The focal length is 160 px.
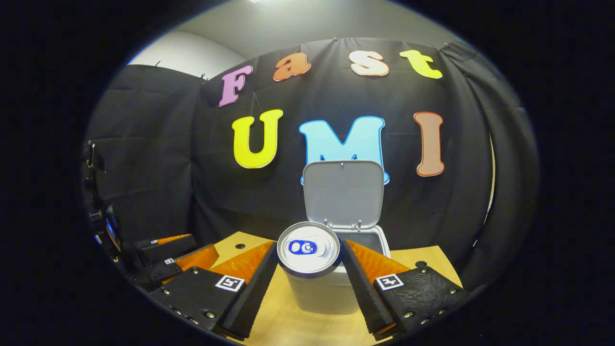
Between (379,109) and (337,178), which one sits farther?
(379,109)

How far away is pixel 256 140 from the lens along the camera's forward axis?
67.6 cm

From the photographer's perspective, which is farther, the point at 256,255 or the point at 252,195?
the point at 252,195

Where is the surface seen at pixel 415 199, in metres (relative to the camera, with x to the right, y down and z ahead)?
(0.438, 0.098, 0.510)

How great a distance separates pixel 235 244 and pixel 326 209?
0.624 meters

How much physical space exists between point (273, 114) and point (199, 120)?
625 millimetres

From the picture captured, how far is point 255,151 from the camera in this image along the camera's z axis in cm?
68.4

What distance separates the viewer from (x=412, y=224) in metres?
0.529

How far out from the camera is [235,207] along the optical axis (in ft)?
2.563

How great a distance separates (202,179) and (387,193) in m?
1.050

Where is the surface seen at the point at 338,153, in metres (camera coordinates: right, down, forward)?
(0.110, -0.105, 0.558)

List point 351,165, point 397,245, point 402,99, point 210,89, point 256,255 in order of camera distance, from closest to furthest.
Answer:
1. point 256,255
2. point 351,165
3. point 402,99
4. point 397,245
5. point 210,89

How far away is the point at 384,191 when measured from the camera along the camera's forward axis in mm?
541

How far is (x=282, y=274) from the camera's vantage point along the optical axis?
1.514 feet

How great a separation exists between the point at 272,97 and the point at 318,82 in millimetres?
241

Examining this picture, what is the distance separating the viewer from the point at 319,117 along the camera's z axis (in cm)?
57.7

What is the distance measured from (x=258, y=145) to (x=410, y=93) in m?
0.740

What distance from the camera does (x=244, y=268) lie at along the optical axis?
8.6 centimetres

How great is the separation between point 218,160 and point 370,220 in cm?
83.0

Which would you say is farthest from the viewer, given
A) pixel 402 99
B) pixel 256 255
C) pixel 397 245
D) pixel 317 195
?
pixel 397 245

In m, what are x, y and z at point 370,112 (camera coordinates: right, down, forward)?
(0.238, -0.291, 0.509)

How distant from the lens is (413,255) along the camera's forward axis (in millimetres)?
496

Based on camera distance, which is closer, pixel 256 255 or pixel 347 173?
pixel 256 255
